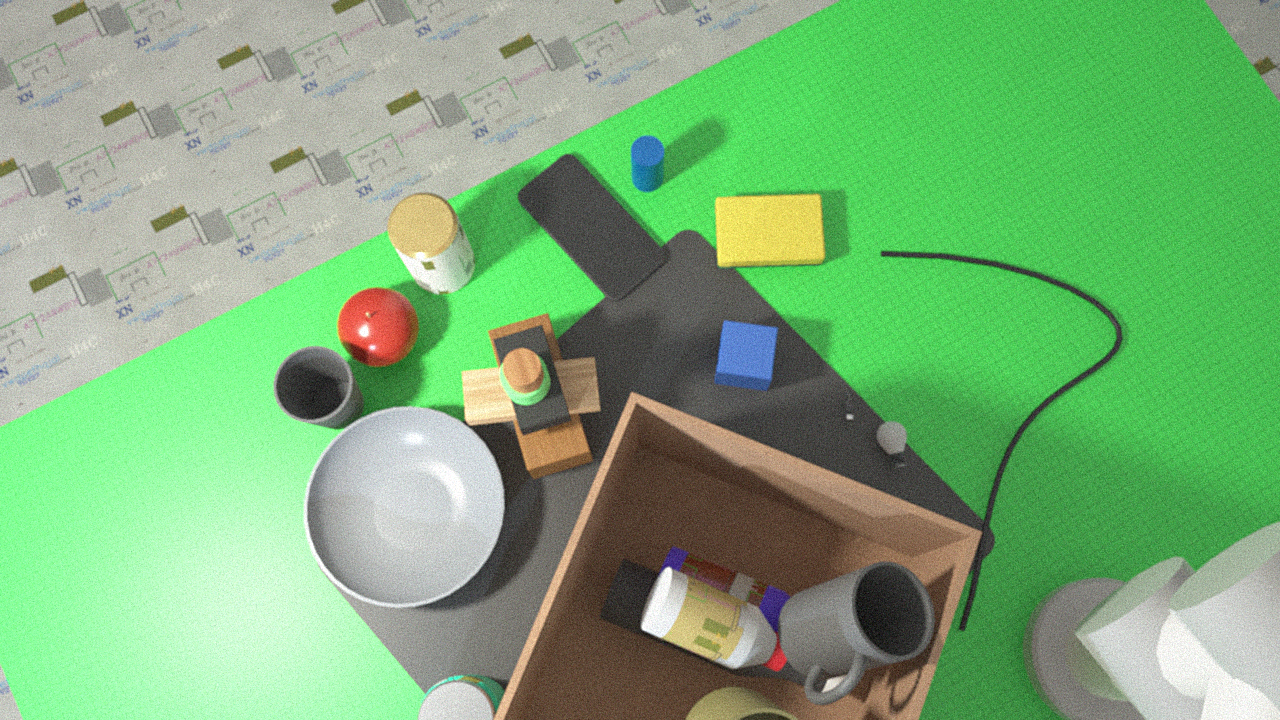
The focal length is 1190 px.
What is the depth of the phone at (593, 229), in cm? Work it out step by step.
Actual size ≈ 15.8 cm
Edges: (541, 172), (641, 281)
Apparent size = √((641 - 541)² + (281 - 172)²) = 148 px
Distance from the camera = focal length × actual size / apparent size = 1190 × 15.8 / 148 = 127.0 cm
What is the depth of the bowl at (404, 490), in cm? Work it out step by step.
Actual size ≈ 18.9 cm
Edges: (404, 407), (404, 606)
Apparent size = 606 - 407 = 199 px
Distance from the camera = focal length × actual size / apparent size = 1190 × 18.9 / 199 = 113.0 cm
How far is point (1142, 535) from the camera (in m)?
1.16
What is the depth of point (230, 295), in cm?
200.7
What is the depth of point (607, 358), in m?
1.21
